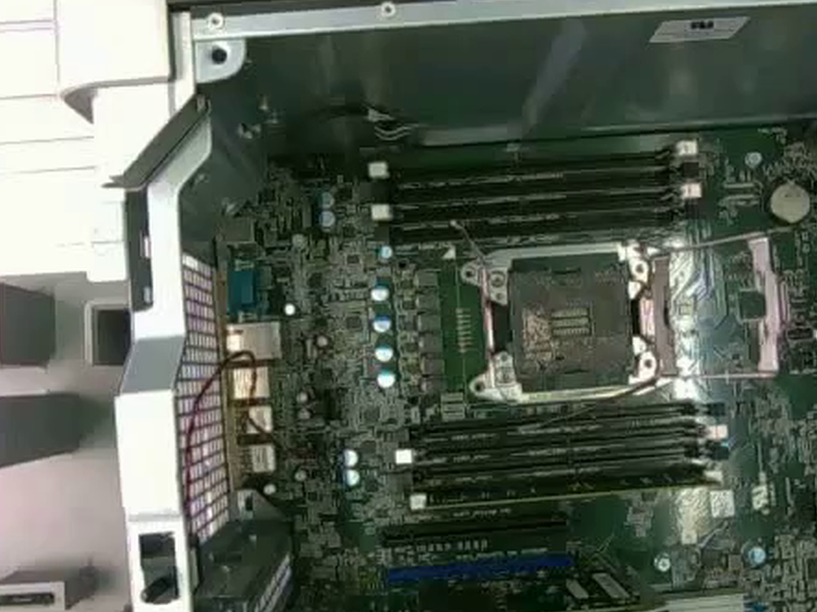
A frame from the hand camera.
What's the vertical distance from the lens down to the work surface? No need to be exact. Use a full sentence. The lens's height over the work surface is 37 cm.
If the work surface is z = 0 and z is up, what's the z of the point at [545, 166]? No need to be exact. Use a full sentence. Relative to the work surface, the height of the point at [545, 166] is 2 cm.
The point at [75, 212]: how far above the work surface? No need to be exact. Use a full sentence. Measured up from the work surface, the point at [75, 212] is at 0 cm.
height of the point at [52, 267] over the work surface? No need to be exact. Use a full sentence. The point at [52, 267] is 0 cm above the work surface.
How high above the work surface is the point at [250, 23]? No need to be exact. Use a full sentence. Relative to the work surface, the height of the point at [250, 23] is 17 cm.
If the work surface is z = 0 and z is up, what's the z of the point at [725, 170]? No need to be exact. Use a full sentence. The point at [725, 170] is 2 cm above the work surface.
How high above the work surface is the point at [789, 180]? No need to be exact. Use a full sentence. The point at [789, 180] is 2 cm above the work surface.
